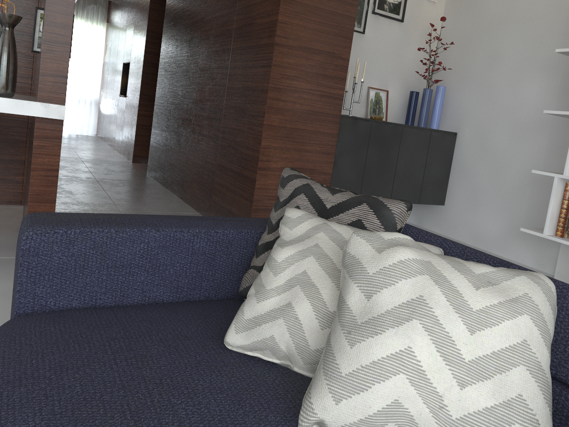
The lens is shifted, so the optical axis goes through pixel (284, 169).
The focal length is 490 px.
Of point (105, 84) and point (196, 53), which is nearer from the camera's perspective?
point (196, 53)

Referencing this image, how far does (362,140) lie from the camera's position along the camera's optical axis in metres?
3.40

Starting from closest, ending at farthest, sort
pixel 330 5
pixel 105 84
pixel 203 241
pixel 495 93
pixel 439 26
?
1. pixel 203 241
2. pixel 330 5
3. pixel 495 93
4. pixel 439 26
5. pixel 105 84

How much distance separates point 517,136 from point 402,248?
287 centimetres

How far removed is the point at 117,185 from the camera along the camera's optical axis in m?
4.54

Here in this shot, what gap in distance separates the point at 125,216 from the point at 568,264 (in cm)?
275

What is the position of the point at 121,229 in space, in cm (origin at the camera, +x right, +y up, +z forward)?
(-42, -15, 127)

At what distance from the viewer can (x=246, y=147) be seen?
3.19 m

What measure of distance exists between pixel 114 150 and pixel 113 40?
2.17 m

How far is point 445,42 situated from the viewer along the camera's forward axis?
4041 mm

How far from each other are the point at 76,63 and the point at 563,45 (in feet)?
26.4

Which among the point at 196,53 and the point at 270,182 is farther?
the point at 196,53

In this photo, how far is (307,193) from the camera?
54.6 inches

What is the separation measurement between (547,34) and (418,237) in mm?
2680

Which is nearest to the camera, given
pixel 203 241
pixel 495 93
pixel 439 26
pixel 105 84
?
pixel 203 241

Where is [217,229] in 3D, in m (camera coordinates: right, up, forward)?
(-0.19, -0.17, 1.40)

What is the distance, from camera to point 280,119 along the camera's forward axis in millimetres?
3039

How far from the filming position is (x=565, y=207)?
2821 millimetres

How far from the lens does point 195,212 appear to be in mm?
3889

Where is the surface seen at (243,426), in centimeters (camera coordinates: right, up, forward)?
(-7, -43, 83)

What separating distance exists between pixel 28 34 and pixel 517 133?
3343 mm

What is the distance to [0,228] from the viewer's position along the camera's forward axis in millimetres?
2771

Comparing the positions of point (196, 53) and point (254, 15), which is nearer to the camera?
point (254, 15)
